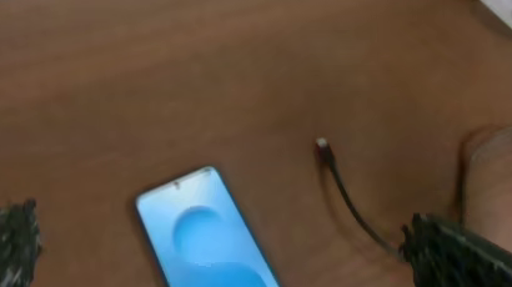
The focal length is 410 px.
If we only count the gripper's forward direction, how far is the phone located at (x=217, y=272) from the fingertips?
Still 138 mm.

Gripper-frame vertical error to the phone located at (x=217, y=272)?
It's 183 mm down.

